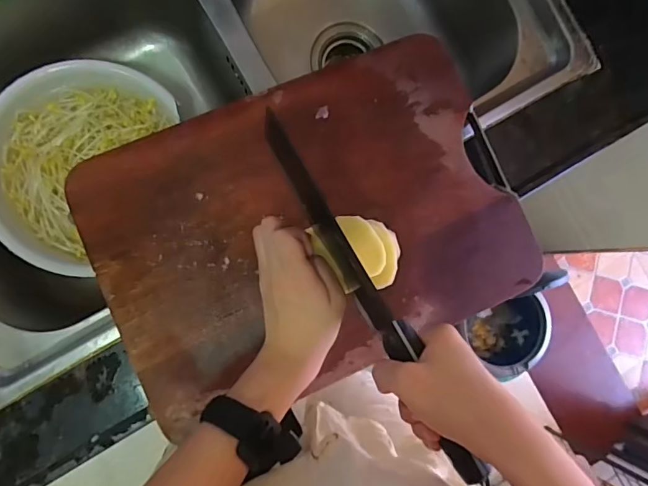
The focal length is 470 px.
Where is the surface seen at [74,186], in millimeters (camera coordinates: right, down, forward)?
(-229, -52, 424)

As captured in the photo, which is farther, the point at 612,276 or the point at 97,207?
the point at 612,276

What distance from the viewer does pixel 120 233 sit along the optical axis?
0.421m

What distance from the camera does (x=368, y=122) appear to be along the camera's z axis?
463 millimetres

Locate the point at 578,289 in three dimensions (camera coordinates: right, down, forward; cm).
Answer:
(77.7, 14.3, 145.6)

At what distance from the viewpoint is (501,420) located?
27.9 cm

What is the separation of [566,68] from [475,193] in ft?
0.643

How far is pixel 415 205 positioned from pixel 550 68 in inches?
9.69

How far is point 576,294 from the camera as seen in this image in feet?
4.785

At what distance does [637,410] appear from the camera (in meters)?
1.437

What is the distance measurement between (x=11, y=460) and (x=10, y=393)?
0.192ft

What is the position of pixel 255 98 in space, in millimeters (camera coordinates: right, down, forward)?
(-68, -141, 458)

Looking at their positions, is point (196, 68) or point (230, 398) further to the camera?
point (196, 68)

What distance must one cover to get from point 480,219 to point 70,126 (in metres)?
0.491

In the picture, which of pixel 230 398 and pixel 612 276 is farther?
pixel 612 276

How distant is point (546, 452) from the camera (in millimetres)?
271

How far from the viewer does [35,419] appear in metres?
0.416

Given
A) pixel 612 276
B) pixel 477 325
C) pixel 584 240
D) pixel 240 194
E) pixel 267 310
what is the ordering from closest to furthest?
pixel 267 310 < pixel 240 194 < pixel 584 240 < pixel 477 325 < pixel 612 276

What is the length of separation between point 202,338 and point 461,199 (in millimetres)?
280

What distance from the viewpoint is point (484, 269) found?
0.462 meters

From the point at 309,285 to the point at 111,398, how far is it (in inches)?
9.12

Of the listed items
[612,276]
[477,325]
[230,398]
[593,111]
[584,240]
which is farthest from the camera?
[612,276]

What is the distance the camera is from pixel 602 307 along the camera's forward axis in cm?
147.3
